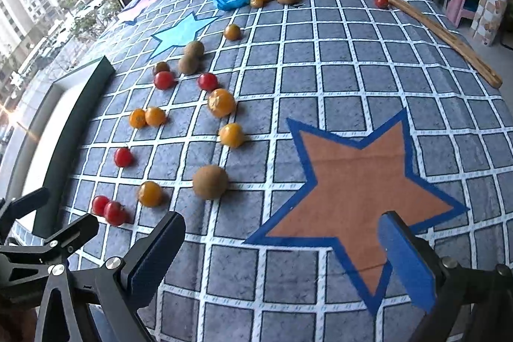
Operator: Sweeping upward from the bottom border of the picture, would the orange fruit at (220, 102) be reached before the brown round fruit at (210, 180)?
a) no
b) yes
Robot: a
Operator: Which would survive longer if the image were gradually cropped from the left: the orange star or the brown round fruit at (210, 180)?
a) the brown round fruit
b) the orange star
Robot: b
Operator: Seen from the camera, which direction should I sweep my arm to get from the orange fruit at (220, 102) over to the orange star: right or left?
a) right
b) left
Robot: a
